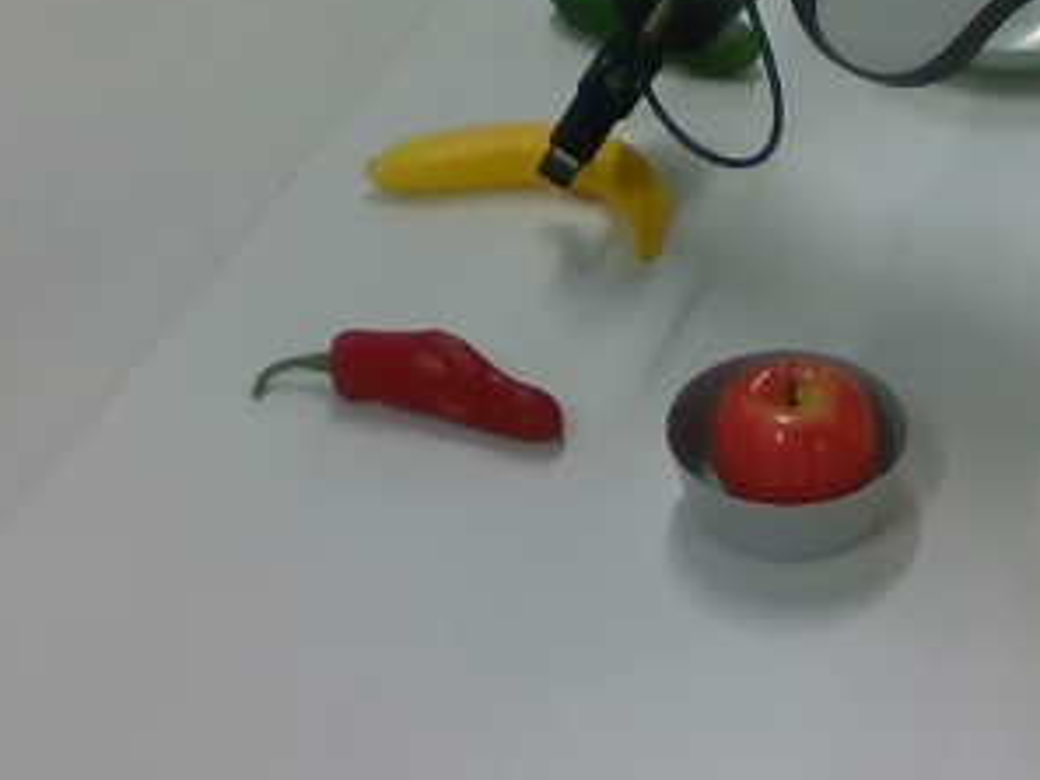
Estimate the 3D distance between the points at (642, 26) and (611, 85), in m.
0.037
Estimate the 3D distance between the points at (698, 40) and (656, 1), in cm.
3.4
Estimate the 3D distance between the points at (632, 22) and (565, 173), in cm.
10.6
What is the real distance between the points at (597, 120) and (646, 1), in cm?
7.1
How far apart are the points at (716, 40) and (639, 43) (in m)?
0.043
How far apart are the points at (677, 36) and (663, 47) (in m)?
0.010
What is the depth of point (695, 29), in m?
1.159
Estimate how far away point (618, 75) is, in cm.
116.8
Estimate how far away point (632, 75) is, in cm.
118.0
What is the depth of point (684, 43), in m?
1.167
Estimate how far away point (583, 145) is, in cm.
119.2
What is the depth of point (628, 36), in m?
1.172
